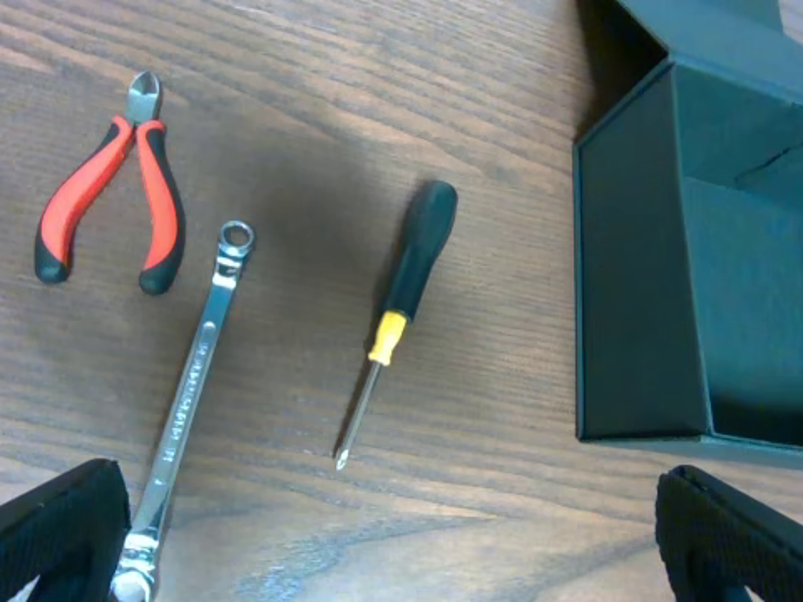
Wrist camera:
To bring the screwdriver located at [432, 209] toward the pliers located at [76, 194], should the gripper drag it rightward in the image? No
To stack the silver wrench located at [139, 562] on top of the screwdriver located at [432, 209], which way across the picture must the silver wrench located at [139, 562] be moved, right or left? Right
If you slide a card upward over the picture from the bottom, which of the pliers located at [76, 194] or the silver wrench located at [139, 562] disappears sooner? The silver wrench
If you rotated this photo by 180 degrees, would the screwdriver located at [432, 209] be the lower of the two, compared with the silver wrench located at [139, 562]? Yes
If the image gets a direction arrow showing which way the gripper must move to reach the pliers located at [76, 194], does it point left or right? Left
